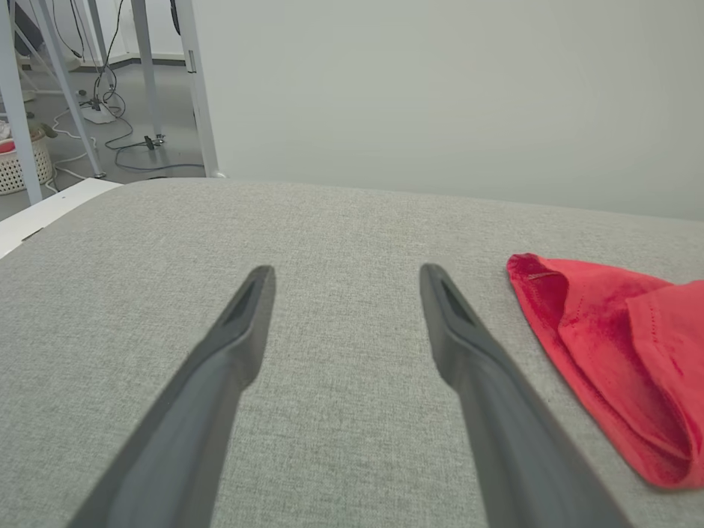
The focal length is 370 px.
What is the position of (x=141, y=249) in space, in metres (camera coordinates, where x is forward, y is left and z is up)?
(0.296, 0.178, 0.013)

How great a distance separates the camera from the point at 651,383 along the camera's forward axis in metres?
0.203

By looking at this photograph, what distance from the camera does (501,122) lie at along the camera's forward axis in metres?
0.562

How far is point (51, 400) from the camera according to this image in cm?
18.8

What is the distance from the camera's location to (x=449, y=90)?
54.6 cm

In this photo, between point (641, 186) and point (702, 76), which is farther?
point (641, 186)

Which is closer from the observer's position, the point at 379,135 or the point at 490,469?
the point at 490,469

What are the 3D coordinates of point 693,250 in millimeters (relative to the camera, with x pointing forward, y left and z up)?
(344, -318, 13)

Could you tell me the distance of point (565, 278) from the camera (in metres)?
0.240

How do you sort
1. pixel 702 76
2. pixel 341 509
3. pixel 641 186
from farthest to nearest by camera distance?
pixel 641 186 → pixel 702 76 → pixel 341 509

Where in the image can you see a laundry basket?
(7, 156)

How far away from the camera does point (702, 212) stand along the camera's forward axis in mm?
598

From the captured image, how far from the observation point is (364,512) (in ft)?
0.524

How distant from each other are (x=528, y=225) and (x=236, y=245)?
274mm

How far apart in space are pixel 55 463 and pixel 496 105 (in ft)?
2.048

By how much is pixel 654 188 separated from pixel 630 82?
18.2 cm

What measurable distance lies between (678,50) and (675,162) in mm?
165

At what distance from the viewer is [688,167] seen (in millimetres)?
560
